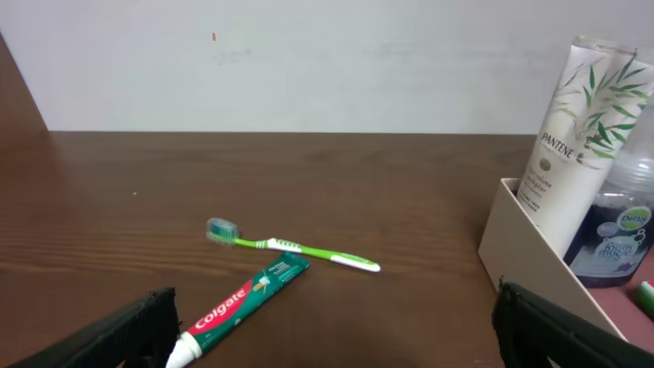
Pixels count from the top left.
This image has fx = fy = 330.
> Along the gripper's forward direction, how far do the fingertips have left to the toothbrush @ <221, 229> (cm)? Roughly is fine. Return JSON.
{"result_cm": 23}
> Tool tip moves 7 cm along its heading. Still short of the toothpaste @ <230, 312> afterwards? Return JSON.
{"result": true}
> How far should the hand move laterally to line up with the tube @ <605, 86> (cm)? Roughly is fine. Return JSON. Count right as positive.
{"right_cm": 18}
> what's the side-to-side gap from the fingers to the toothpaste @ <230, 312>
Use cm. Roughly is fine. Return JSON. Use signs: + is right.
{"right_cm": -8}
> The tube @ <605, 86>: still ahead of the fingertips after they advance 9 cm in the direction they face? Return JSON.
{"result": true}
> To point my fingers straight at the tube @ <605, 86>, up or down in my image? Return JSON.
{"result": "up"}
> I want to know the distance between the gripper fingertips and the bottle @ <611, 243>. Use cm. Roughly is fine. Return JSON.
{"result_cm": 30}
